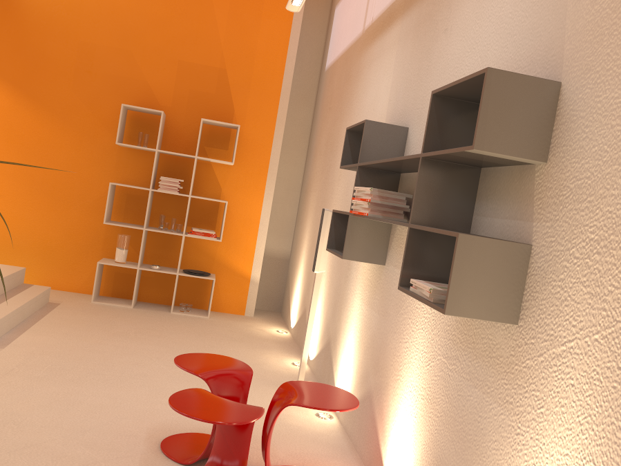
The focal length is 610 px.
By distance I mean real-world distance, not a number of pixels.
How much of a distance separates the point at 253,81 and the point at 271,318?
2.60m

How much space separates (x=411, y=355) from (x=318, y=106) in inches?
174

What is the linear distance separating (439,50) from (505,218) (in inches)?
51.3

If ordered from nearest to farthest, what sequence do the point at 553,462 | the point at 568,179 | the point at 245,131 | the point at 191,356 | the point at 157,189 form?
the point at 553,462
the point at 568,179
the point at 191,356
the point at 157,189
the point at 245,131

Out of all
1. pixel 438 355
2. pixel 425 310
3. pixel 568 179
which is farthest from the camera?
pixel 425 310

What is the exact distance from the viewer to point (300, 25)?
660 cm

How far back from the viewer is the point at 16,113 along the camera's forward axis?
6.20 m

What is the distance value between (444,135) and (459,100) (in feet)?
0.49

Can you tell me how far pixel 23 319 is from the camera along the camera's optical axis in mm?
4995

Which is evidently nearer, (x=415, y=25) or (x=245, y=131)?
(x=415, y=25)

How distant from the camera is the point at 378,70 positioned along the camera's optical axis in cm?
433

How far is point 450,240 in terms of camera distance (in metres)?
2.45

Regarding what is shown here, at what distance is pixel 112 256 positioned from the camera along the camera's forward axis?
6.46 metres

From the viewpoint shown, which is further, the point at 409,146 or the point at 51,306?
the point at 51,306

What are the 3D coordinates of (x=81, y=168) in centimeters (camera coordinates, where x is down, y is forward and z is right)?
(-68, 634, -239)

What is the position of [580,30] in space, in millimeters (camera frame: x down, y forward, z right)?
(-624, 1902, 833)

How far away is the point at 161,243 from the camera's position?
653 cm

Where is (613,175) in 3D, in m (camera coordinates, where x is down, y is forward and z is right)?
(-0.15, 1.64, 0.80)

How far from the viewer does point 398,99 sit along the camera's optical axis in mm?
3741

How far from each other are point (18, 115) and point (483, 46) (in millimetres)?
5196

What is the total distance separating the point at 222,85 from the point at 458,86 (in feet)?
15.4

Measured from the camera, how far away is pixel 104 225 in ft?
21.1
